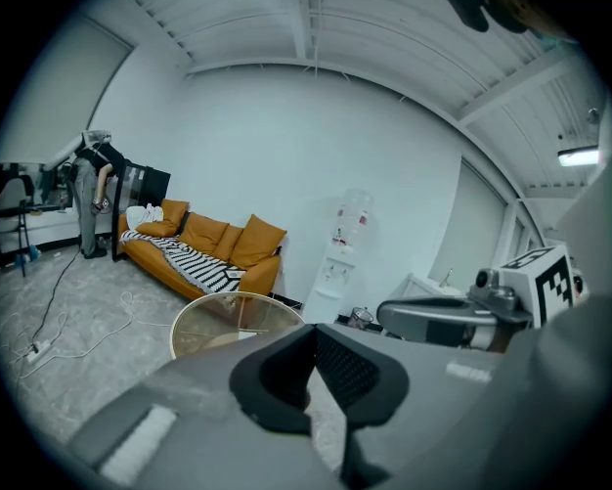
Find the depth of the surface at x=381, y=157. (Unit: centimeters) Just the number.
116.5
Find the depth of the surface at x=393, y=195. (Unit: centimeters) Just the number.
120.6
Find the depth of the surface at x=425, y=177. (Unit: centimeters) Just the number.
114.0
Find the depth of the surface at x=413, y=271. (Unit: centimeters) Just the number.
128.5
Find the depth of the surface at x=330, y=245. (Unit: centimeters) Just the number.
105.9
